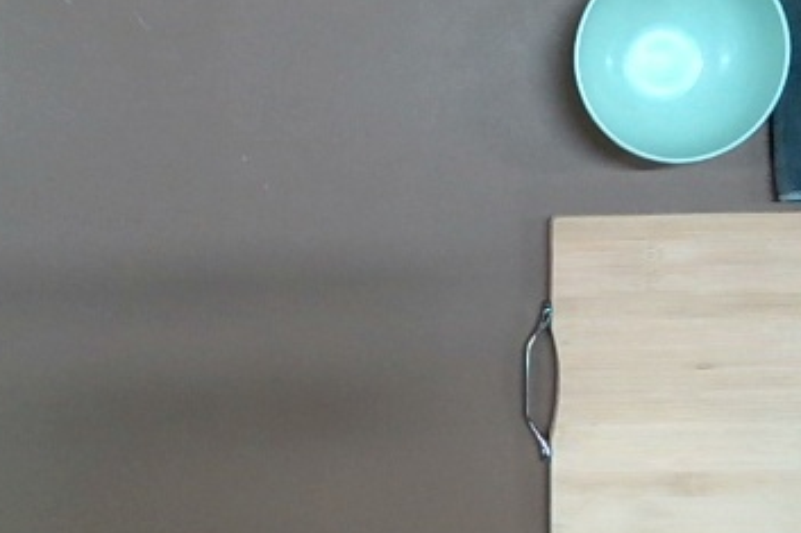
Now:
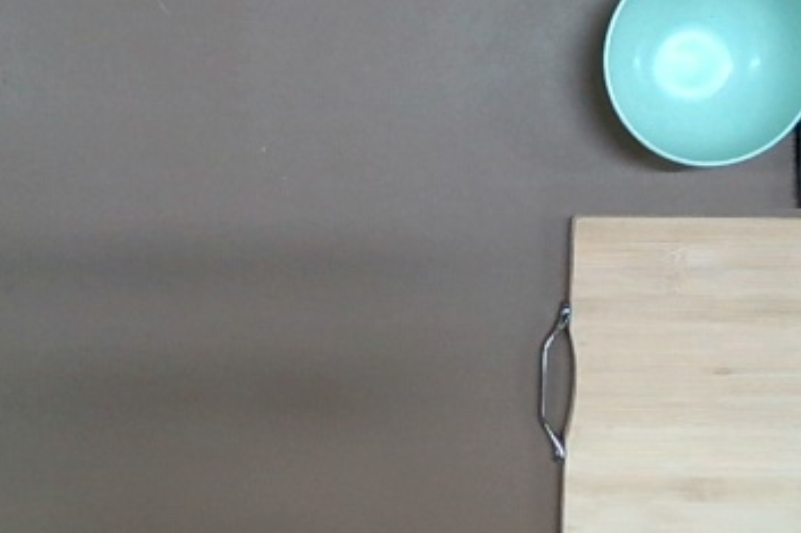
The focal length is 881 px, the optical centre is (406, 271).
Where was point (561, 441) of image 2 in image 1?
[547, 440]
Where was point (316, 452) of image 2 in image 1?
[305, 457]
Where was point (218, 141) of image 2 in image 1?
[200, 152]
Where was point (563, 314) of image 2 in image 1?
[545, 313]
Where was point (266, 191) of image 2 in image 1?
[248, 200]
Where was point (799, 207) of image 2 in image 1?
[775, 201]
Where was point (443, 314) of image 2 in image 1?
[426, 317]
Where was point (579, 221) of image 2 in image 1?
[558, 221]
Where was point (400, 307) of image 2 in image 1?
[383, 311]
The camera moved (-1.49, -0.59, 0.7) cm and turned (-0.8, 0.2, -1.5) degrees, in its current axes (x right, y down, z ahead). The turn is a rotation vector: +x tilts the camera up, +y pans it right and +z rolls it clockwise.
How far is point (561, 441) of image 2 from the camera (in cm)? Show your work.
Same point in image 1: (547, 440)
Lens distortion: small
Corrected for the turn = (547, 440) rotated by (0.8, -0.2, 1.5) degrees = (539, 431)
Shift in x = 539 - 561 = -22 px
Pixels from centre = 539 - 406 = 133 px
Depth = (focal length * move right - pixels from centre * move ahead) / shift = (881 * (-1.49) - 133 * 0.7) / (-22) = (-1312.69 - 93.1) / (-22) = -1405.79 / (-22) = 63.9 cm
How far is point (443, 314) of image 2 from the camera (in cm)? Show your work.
Same point in image 1: (426, 317)
Lens distortion: small
Corrected for the turn = (426, 317) rotated by (0.8, -0.2, 1.5) degrees = (422, 305)
Shift in x = 422 - 443 = -21 px
Pixels from centre = 422 - 406 = 16 px
Depth = (focal length * move right - pixels from centre * move ahead) / shift = (881 * (-1.49) - 16 * 0.7) / (-21) = (-1312.69 - 11.2) / (-21) = -1323.89 / (-21) = 63.0 cm
